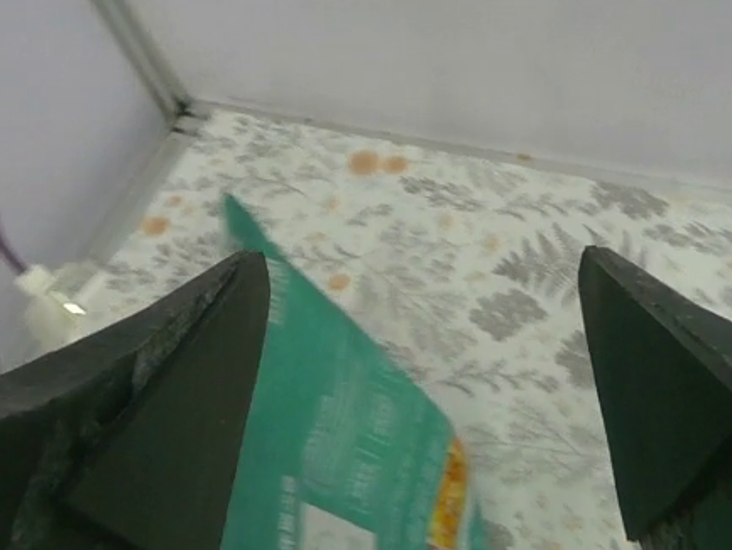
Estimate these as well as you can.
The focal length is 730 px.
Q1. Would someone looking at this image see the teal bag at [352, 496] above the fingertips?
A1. No.

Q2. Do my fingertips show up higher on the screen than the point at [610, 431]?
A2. Yes.

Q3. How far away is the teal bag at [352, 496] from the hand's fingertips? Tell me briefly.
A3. The gap between the jaw tips and the teal bag at [352, 496] is about 0.299 metres.

